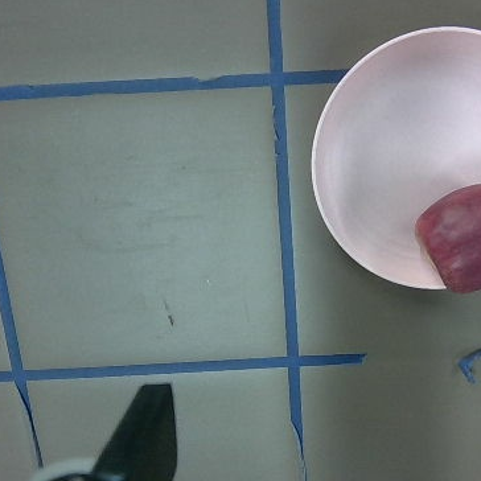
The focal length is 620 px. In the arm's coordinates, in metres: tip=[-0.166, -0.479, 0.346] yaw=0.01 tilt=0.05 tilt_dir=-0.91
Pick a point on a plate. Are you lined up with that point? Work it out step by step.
Plate: at (445, 109)
Where the gripper would land: (325, 193)
Offset right in the image ≈ 0.094 m
Offset up in the image ≈ 0.061 m
Image right, in the arm's axes = (cos(yaw), sin(yaw)) = (cos(0.01), sin(0.01)) = (1.000, 0.010)
Image up, in the arm's axes = (-sin(yaw), cos(yaw)) = (-0.010, 1.000)
Move = offset right × image right + offset up × image up = 0.094 × (1.000, 0.010) + 0.061 × (-0.010, 1.000) = (0.093, 0.062) m
New position = tip + move = (-0.166, -0.479) + (0.093, 0.062) = (-0.073, -0.417) m
Length of the move = √(0.093² + 0.062²) = 0.112 m
Lined up (within 0.02 m)? 0.112 ≥ 0.02, so no
